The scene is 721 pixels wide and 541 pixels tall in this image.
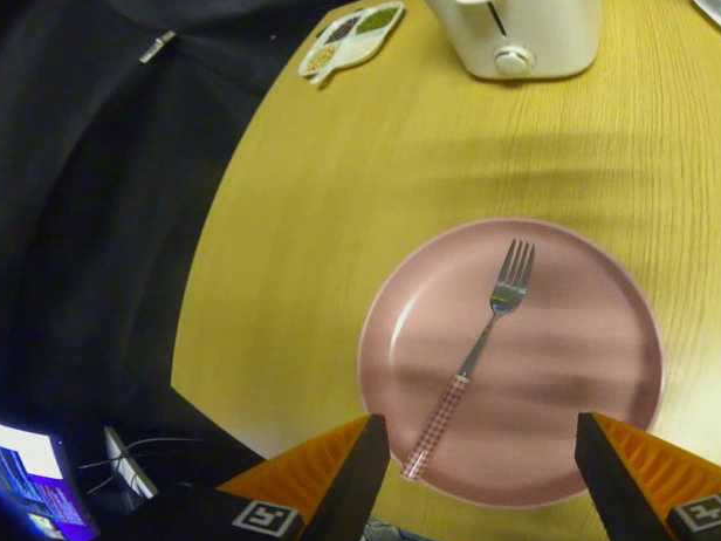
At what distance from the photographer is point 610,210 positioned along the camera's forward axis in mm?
216

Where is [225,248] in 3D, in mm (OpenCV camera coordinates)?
(-179, -32, 480)

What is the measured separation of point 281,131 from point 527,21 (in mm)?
366

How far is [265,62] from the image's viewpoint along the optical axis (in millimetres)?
847

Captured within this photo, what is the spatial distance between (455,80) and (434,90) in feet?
0.083

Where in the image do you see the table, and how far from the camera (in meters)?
(720, 180), 0.167 meters

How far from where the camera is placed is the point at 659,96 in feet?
0.689

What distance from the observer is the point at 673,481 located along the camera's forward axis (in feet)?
0.204

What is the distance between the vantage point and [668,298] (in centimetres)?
17.7

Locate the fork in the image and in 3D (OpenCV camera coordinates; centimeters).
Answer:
[475,350], at (7.4, 6.2, 24.1)

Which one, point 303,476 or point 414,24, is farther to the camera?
point 414,24

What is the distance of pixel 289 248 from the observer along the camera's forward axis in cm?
39.9

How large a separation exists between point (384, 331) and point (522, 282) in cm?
10.8

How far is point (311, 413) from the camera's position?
328 mm

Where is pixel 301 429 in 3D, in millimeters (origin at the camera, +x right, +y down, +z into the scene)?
(-66, 166, 333)

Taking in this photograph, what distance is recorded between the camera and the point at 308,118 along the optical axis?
18.52 inches

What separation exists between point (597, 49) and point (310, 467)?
421 mm

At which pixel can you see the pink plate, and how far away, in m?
(586, 391), 0.190 m

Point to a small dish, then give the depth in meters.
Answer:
(350,39), 0.485 meters

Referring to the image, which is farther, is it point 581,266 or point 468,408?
point 468,408

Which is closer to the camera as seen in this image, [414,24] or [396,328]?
[396,328]
